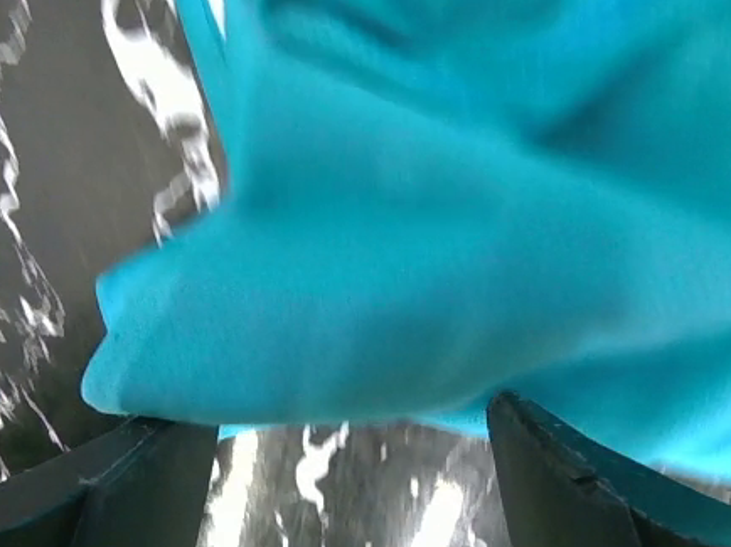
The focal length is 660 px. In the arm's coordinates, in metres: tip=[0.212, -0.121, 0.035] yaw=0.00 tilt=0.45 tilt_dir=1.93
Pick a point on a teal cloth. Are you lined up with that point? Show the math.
Teal cloth: pixel (566, 160)
Spot straight below the gripper: (352, 407)
Offset right in the image ≈ 0.042 m
Offset up in the image ≈ 0.054 m
Image right, in the arm's axes = (cos(yaw), sin(yaw)) = (cos(0.00), sin(0.00)) = (1.000, 0.000)
Image up, in the arm's axes = (-sin(yaw), cos(yaw)) = (0.000, 1.000)
Move = offset right × image right + offset up × image up = 0.042 × (1.000, 0.000) + 0.054 × (0.000, 1.000) = (0.042, 0.054) m
Goal = tip + move = (0.212, -0.121) + (0.042, 0.054) = (0.254, -0.067) m
Length of the move = √(0.042² + 0.054²) = 0.068 m
Lined up (within 0.02 m)? 0.068 ≥ 0.02, so no
